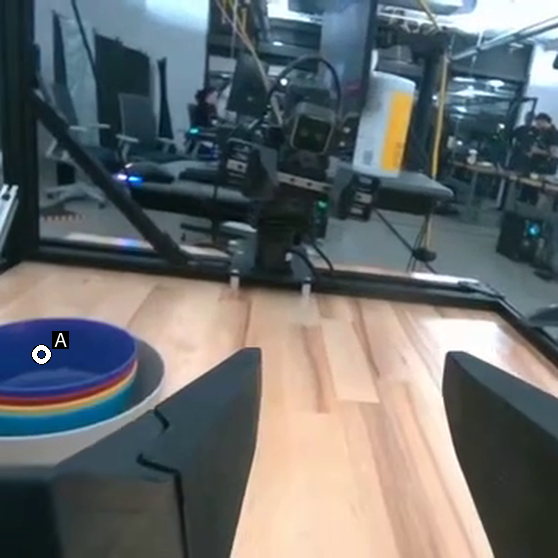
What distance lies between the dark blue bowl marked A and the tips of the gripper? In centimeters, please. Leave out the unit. 35.9
